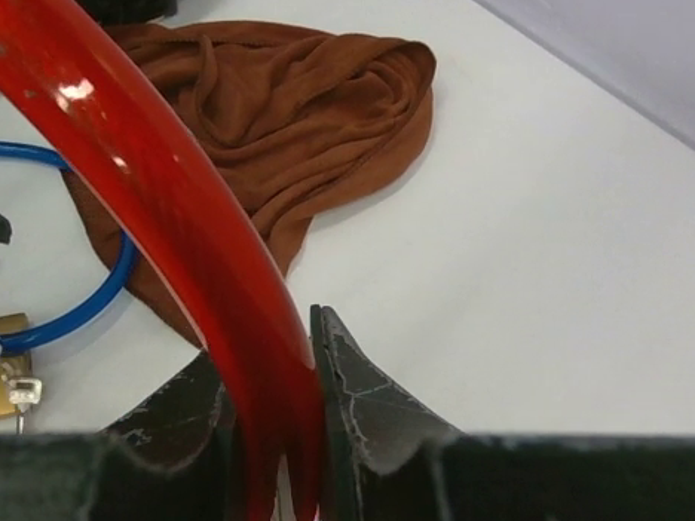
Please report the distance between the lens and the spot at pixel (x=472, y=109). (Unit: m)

Roughly 0.580 m.

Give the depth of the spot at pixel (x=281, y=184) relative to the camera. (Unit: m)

0.467 m.

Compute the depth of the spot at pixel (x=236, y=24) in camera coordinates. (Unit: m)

Somewhere near 0.571 m.

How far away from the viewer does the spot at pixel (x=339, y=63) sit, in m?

Its depth is about 0.537 m.

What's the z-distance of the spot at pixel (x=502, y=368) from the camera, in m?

Close to 0.454 m.

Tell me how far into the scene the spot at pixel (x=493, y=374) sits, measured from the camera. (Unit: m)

It's roughly 0.451 m from the lens.

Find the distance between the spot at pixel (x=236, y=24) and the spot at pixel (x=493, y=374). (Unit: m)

0.374 m or so.

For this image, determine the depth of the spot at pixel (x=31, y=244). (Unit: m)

Roughly 0.442 m.

